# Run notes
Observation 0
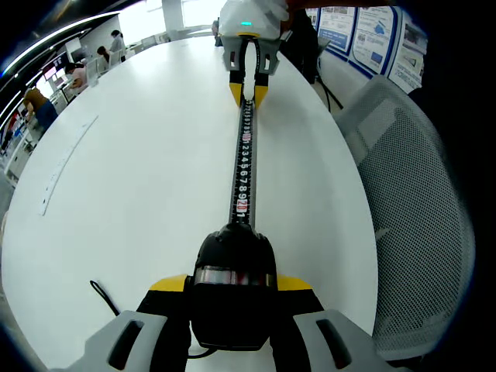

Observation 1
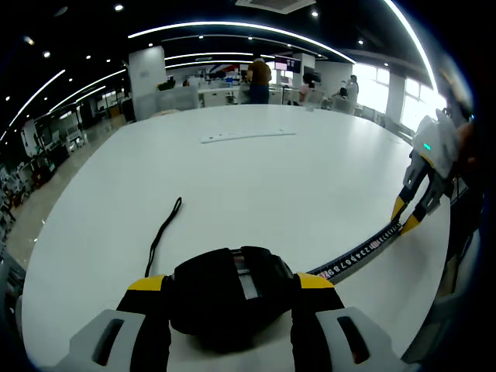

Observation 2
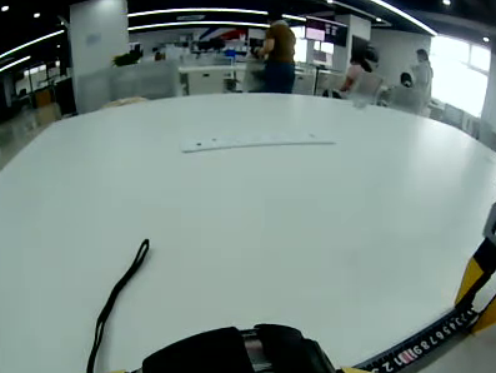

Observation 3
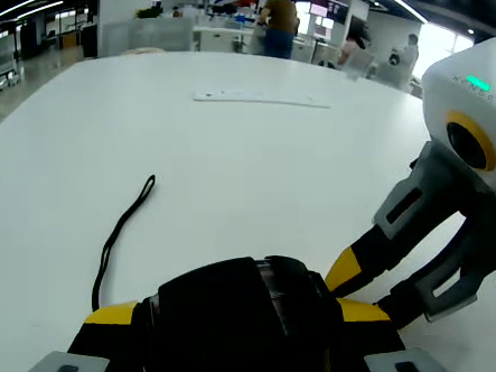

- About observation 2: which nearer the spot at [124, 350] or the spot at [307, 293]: The spot at [124, 350].
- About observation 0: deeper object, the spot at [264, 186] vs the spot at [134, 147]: The spot at [134, 147].
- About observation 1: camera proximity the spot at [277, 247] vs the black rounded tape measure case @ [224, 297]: The black rounded tape measure case @ [224, 297].
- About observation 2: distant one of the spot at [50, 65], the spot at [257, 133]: The spot at [50, 65].
